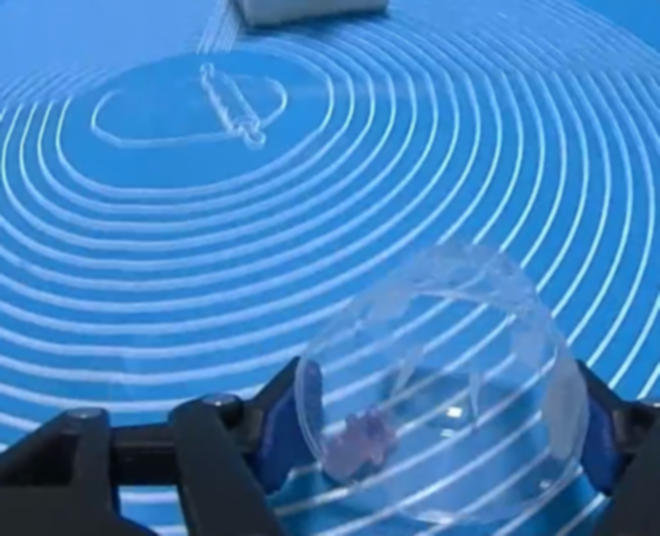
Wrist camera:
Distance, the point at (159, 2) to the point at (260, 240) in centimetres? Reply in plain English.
Between the point at (159, 2) and the point at (260, 240), the distance is 25.9 cm.

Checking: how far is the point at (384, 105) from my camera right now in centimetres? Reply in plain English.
Measured from the camera, the point at (384, 105) is 28.4 cm away.

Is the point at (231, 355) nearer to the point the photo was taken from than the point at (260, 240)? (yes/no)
yes

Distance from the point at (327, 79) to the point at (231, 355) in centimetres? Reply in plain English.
distance from the point at (231, 355) to the point at (327, 79) is roughly 16.9 cm

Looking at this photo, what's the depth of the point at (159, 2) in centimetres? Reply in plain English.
Looking through the camera, the point at (159, 2) is about 39.1 cm away.

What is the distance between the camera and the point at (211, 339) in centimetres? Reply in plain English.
The camera is separated from the point at (211, 339) by 19.0 cm.

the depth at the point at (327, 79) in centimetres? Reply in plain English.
The z-distance from the camera to the point at (327, 79) is 30.0 cm.

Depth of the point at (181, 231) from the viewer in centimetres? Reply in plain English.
Looking through the camera, the point at (181, 231) is about 22.5 cm away.

